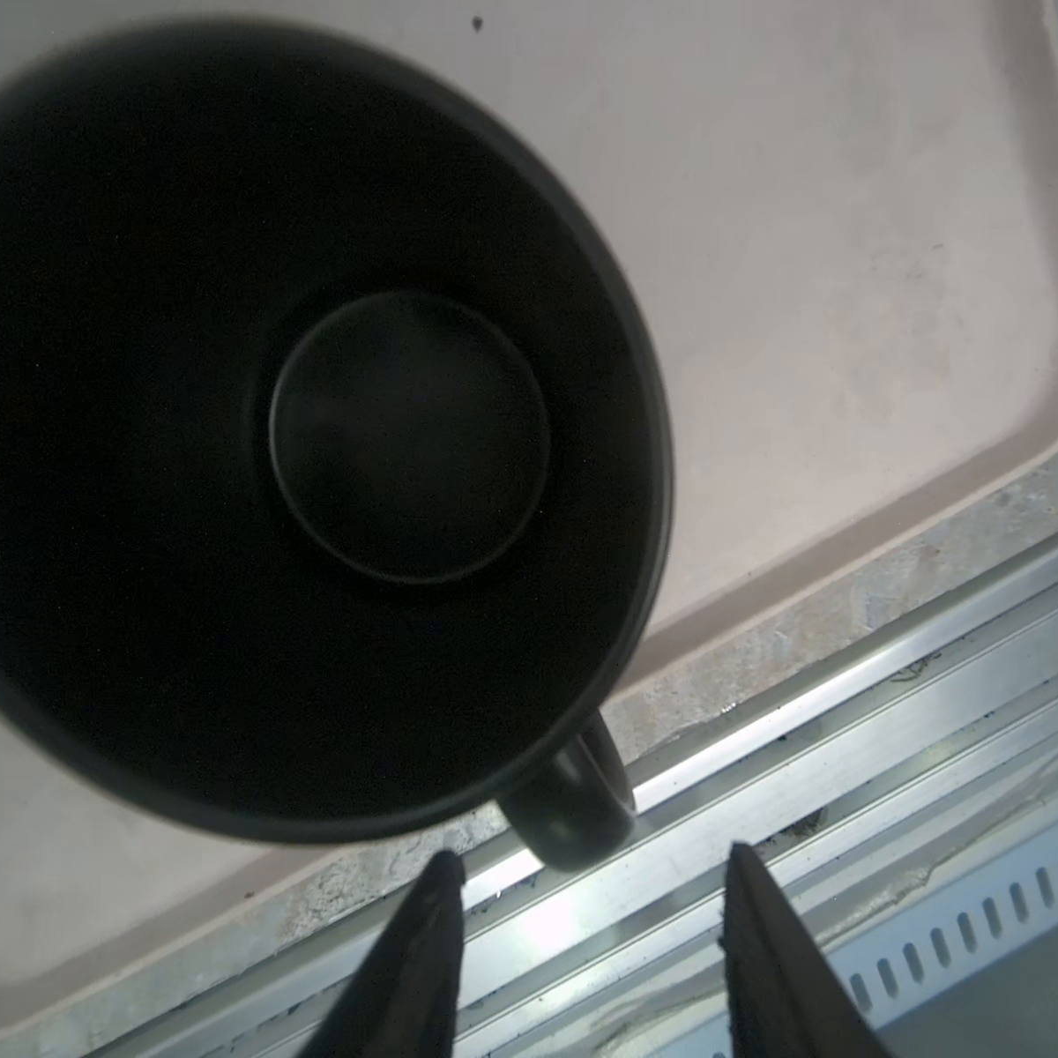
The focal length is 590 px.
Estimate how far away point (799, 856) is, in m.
0.200
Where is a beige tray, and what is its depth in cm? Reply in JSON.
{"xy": [895, 274], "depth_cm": 16.3}
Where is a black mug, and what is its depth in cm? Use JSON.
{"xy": [263, 430], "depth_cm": 13.9}
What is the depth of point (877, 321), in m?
0.165
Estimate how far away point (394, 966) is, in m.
0.070
